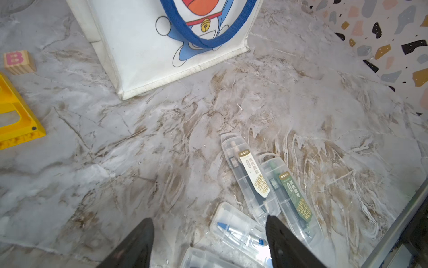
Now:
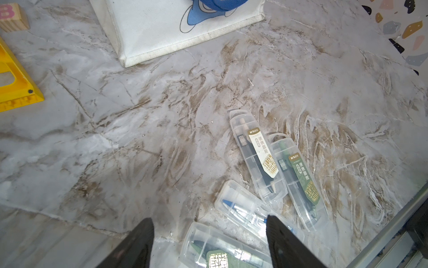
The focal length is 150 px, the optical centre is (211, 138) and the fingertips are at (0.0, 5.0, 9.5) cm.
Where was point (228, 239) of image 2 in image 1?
[224, 264]
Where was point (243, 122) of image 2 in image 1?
[234, 144]
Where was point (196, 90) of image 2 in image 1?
[189, 117]
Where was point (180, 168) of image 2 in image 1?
[175, 193]
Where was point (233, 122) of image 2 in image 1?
[225, 145]
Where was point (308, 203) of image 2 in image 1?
[301, 221]
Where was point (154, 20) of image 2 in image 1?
[149, 59]
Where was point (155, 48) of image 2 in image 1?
[150, 81]
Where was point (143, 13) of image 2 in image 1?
[139, 55]
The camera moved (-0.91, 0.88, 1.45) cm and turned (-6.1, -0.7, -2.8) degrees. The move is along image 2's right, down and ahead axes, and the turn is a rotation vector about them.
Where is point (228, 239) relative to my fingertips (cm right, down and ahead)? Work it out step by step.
Same point in image 1: (224, 264)
Lens distortion: small
Without the rotation = (224, 264) rotated by (6.1, 0.7, 2.8) degrees = (219, 239)
Disparity in x = 219 - 228 = -9 px, too small to triangulate
Depth by eye: about 19.6 cm
Right of the camera: about 2.2 cm
Down from the camera: about 12.3 cm
Offset = (right, down, depth) - fingertips = (2.2, 12.3, 19.6) - (0.0, 5.0, 9.5) = (2.2, 7.3, 10.1) cm
Is that point where the fingertips would close? no
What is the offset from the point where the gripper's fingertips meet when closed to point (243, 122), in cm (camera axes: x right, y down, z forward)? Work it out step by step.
Same point in image 1: (234, 144)
Lens distortion: small
Without the rotation = (234, 144) rotated by (6.1, 0.7, 2.8) degrees = (236, 129)
Disparity in x = 236 - 243 = -7 px, too small to triangulate
Depth by eye: about 23.7 cm
Right of the camera = (x - centre x) * depth / focal length = (243 - 211) * 23.7 / 150 = 5.1 cm
Down from the camera = (y - centre y) * depth / focal length = (122 - 138) * 23.7 / 150 = -2.5 cm
Offset = (right, down, depth) - fingertips = (5.1, -2.5, 23.7) - (0.0, 5.0, 9.5) = (5.1, -7.5, 14.2) cm
Is that point where the fingertips would close? no
